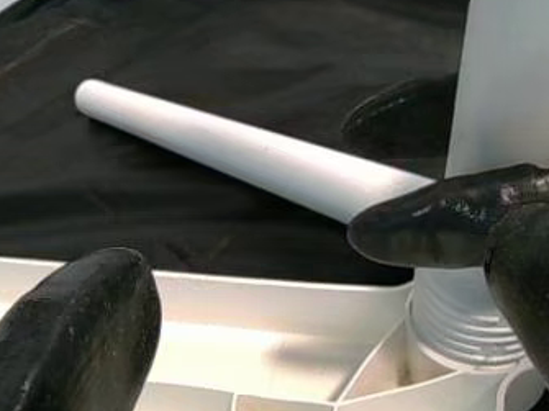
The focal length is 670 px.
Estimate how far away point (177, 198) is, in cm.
36.0
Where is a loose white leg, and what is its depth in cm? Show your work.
Location: (226, 144)
Opposite edges: (241, 181), (256, 127)
Apparent span = sqrt((256 - 241)^2 + (181 - 127)^2) = 56 px
Physical span ≈ 3.0 cm
Depth = focal length * physical span / apparent span = 670 * 3.0 / 56 = 35.9 cm
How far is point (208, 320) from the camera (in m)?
0.28
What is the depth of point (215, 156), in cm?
36.4
